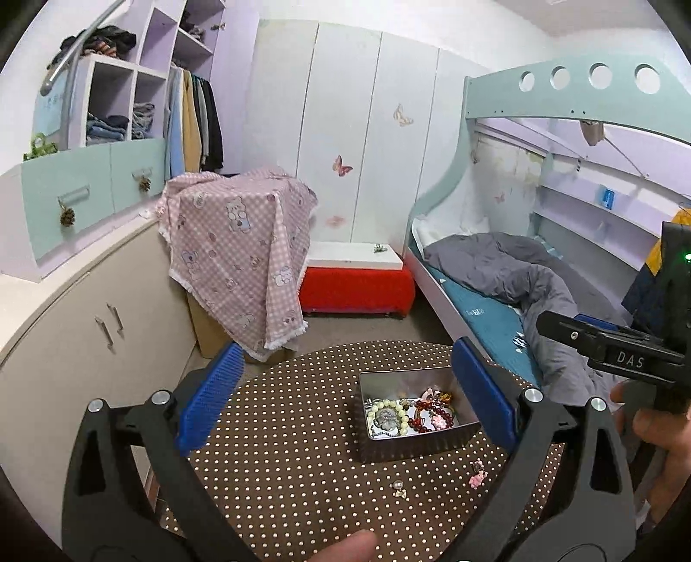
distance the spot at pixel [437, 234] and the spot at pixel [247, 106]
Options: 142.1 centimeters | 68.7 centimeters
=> 142.1 centimeters
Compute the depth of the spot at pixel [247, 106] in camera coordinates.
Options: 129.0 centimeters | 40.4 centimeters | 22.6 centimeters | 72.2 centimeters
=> 129.0 centimeters
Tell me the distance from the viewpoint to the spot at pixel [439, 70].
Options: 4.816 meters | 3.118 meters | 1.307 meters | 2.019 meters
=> 1.307 meters
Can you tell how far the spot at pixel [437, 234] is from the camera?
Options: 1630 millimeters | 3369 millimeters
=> 1630 millimeters
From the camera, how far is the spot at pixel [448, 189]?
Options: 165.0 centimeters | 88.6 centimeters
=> 165.0 centimeters
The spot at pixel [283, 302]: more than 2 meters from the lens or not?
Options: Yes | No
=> No
